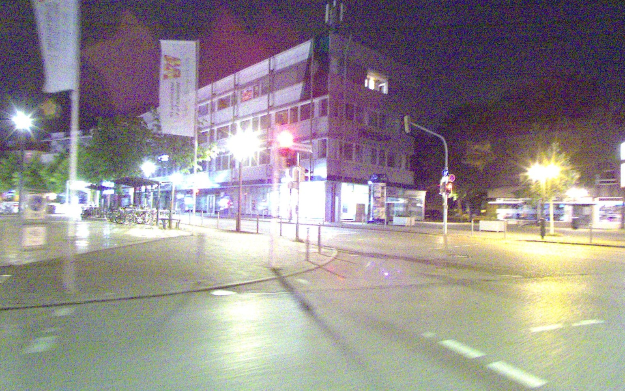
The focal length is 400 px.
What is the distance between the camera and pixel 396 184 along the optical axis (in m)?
41.3

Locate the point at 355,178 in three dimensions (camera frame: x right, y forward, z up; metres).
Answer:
(3.98, 36.99, 1.46)

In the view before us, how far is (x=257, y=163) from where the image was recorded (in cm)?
4252

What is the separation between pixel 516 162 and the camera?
39.4 m

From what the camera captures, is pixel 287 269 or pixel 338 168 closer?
pixel 287 269

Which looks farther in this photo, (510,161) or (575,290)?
(510,161)

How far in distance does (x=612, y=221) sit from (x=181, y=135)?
43429 millimetres

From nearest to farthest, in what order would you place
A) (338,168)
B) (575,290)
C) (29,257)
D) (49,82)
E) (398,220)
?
(575,290)
(29,257)
(49,82)
(398,220)
(338,168)

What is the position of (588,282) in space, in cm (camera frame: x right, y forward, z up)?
(595, 866, -180)

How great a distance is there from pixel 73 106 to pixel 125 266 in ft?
13.3

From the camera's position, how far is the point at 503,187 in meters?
48.1

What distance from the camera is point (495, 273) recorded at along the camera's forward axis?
9561mm

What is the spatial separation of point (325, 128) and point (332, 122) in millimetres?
1014

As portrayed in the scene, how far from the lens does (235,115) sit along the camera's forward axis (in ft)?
148

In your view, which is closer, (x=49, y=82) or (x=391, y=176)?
(x=49, y=82)

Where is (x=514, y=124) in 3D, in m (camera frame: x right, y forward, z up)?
(31.31, 62.50, 10.66)

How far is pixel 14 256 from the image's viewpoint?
901 cm

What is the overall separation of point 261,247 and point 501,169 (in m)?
35.1

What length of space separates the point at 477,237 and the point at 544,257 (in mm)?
7200

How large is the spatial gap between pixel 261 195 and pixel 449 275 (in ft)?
120

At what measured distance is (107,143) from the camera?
27.0m

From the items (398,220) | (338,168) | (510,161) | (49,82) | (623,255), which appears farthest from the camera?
(510,161)

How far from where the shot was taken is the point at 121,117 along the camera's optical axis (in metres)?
27.4
